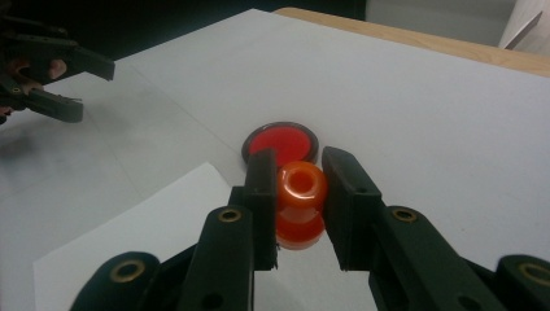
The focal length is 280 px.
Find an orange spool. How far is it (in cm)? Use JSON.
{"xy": [300, 178], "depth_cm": 9.5}
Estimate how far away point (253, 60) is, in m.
0.42
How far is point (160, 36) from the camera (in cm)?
58.8
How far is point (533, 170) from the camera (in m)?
0.21
